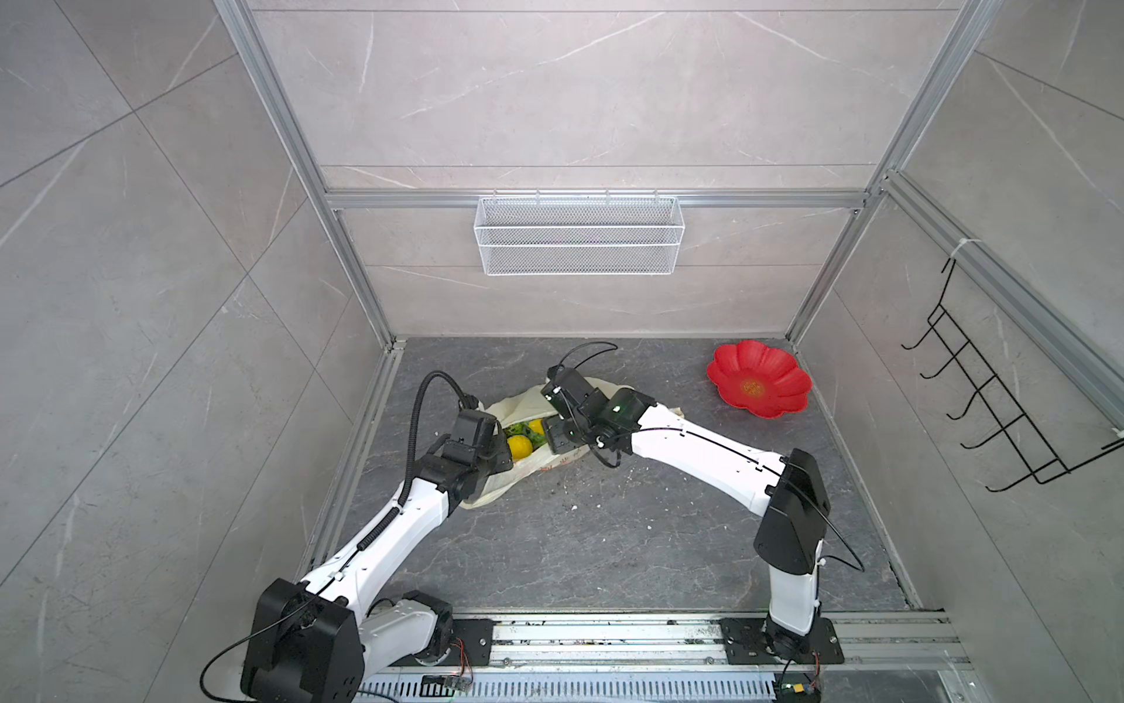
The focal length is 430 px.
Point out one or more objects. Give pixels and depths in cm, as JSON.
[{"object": "red flower-shaped plate", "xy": [754, 376], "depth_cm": 114.5}, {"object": "aluminium frame rail", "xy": [273, 88], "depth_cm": 76.6}, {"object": "white wire mesh basket", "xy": [510, 242], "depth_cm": 95.5}, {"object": "black wire hook rack", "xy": [979, 378], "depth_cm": 72.2}]
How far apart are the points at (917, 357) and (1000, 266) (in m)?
0.230
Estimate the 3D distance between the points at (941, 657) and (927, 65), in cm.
104.4
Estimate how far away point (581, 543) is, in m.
0.862
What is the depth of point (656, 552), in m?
0.853
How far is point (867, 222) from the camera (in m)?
0.971
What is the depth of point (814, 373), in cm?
121.4
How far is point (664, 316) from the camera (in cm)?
121.5
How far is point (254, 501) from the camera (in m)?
0.762
